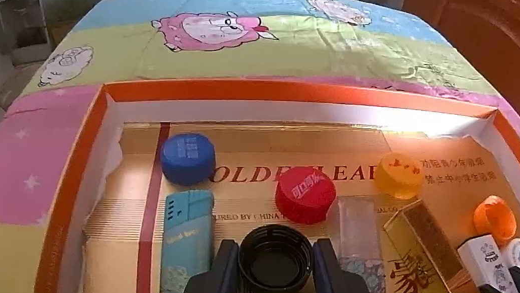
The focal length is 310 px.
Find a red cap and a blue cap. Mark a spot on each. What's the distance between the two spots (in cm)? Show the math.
Red cap: at (306, 195), depth ≈ 14.6 cm
Blue cap: at (186, 157), depth ≈ 15.4 cm
Offset in the image plane ≈ 6.3 cm
Depth offset = 15.4 - 14.6 = 0.8 cm
Straight-line distance = √(offset in the image plane² + depth offset²) = √(6.3² + 0.8²) = 6.4 cm
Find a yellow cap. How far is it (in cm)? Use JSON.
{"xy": [399, 173], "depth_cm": 16.7}
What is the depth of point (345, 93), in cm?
18.9
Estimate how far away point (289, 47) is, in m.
0.28
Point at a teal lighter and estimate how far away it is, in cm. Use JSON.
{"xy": [186, 245], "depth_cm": 11.8}
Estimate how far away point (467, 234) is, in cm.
15.7
